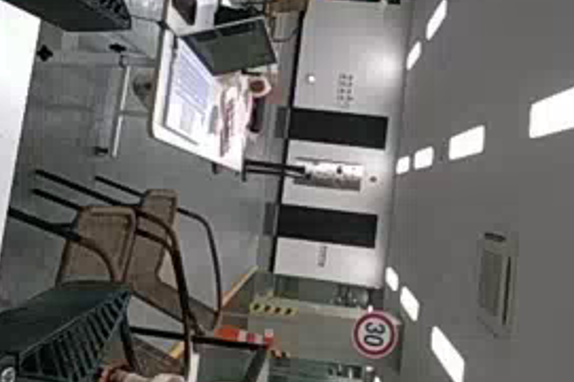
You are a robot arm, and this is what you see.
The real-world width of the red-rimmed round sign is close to 0.5 meters.
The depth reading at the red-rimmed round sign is 4.7 meters.
